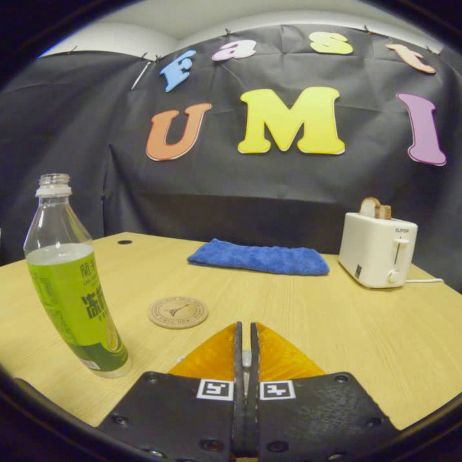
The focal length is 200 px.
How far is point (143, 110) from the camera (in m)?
0.785
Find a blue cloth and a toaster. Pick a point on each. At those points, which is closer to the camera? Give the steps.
Blue cloth: at (257, 258), depth ≈ 52.4 cm
Toaster: at (377, 249), depth ≈ 36.1 cm
Compare the depths: 36.1 < 52.4
Closer: toaster
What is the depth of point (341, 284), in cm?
40.9
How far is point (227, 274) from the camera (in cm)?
44.7
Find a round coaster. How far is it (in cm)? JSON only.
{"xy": [178, 312], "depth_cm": 26.5}
